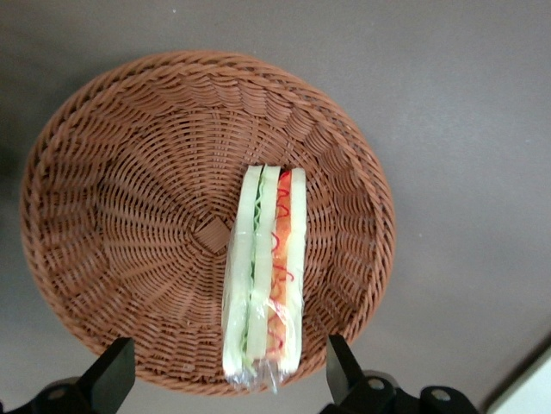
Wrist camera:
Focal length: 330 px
Q1. Is the basket at (103,216) more in the foreground than the sandwich at (264,275)?
A1. no

Q2. Estimate depth: the point at (89,86). Round it.
A2. roughly 22 cm

Q3. Need the camera-distance difference: the point at (439,356) minus the point at (396,142). Round it.
A3. roughly 8 cm

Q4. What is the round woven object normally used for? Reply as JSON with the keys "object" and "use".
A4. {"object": "basket", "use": "holding or carrying items such as food"}

Q5. So how far is the point at (130,178) from the point at (89,86)? Round it.
A5. roughly 8 cm

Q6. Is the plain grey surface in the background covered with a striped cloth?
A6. No, it's bare, with no striped cloth.

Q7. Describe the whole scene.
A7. A round brown wicker basket sits on a plain grey surface, with a sandwich in clear wrapping lying inside it. The sandwich shows white bread with green and orange-red fillings. Two black gripper fingers reach in from the bottom edge of the view.

